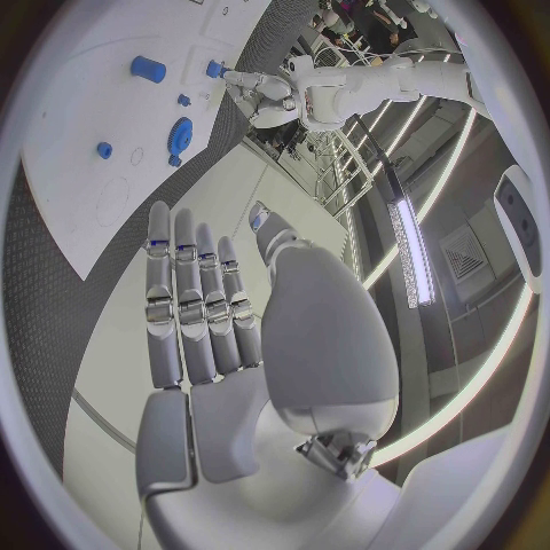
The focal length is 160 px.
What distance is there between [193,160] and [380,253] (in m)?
2.408

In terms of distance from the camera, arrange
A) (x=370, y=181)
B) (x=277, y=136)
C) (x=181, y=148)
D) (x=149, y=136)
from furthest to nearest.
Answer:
(x=277, y=136) → (x=370, y=181) → (x=181, y=148) → (x=149, y=136)

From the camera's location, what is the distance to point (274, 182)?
128.2cm

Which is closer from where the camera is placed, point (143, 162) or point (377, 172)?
point (143, 162)

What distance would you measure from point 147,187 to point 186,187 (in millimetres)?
211

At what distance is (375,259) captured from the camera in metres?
1.975

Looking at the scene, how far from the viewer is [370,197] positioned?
242.3 cm

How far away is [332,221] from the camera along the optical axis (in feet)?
4.291

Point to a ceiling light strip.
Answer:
(402, 228)

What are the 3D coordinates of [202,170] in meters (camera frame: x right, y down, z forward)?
(-0.228, -0.283, 0.449)

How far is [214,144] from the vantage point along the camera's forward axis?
0.417 m

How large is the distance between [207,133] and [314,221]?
111.3 cm

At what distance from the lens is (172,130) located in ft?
0.616

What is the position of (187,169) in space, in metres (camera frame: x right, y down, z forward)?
(-0.219, -0.225, 0.340)

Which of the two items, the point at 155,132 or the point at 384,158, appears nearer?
the point at 155,132

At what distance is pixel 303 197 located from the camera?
1.255 metres

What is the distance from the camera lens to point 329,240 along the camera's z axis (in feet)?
4.360

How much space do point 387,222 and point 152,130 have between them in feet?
8.985
